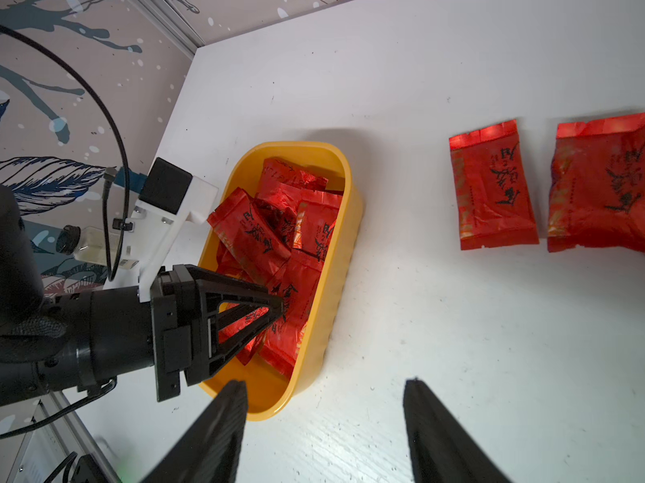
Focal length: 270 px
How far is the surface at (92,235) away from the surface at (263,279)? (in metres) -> Around 0.336 metres, point to point.
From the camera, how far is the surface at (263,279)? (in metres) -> 0.282 metres, roughly.
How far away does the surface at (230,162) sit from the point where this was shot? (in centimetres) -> Depth: 43.2 centimetres.
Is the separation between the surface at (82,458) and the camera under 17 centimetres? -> nope
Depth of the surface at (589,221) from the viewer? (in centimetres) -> About 18.6 centimetres.
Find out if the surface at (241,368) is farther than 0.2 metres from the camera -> yep
